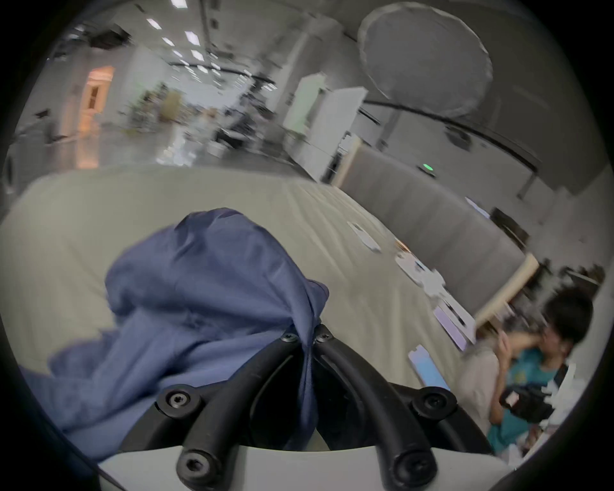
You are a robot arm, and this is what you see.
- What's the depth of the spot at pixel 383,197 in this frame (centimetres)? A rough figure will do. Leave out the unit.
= 87
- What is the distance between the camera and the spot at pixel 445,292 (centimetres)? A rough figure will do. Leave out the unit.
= 58
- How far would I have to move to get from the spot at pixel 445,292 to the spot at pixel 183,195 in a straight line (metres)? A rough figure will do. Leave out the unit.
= 1.00
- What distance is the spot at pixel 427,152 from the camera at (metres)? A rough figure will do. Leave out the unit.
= 5.72
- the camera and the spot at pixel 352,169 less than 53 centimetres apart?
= no
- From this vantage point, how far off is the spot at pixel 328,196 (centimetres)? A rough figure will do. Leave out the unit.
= 93
